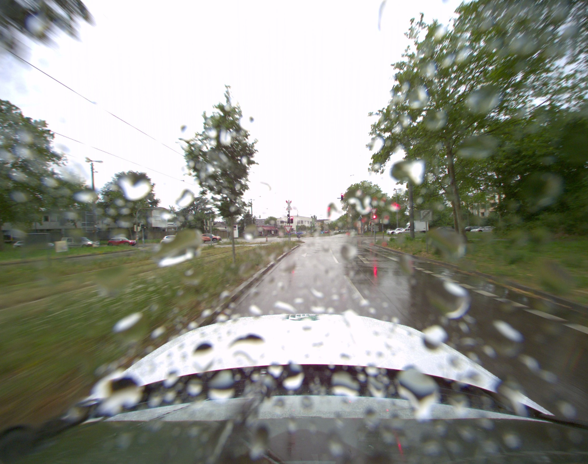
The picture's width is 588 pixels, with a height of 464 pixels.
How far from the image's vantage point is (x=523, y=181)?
19.1 m

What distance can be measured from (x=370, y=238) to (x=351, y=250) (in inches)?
392

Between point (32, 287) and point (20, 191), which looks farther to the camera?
point (20, 191)

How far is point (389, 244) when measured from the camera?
19127mm

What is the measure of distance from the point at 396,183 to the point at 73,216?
216 feet

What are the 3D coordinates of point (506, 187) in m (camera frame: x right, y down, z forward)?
(18.46, -3.75, 19.45)

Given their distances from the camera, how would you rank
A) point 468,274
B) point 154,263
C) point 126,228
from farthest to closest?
point 126,228, point 154,263, point 468,274

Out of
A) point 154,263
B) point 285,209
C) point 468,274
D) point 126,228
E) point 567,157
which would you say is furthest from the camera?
point 126,228

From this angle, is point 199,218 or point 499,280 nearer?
point 499,280

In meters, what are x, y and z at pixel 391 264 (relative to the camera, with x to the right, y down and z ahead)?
(4.29, 1.51, 10.07)

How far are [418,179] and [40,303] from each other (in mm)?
26617

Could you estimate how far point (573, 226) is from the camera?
544 inches

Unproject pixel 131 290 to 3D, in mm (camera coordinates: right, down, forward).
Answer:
(-2986, 1061, 3937)

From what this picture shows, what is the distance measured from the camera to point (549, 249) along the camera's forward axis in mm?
8610

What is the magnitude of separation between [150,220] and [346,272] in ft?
219

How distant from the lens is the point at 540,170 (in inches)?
649

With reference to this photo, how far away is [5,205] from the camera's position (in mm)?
29673

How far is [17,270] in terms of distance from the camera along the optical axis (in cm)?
828

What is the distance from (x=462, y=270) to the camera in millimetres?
8290

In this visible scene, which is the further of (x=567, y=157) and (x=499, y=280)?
(x=567, y=157)

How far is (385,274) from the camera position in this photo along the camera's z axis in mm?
7716

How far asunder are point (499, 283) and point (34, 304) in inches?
458

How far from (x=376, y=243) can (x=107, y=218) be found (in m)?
59.6
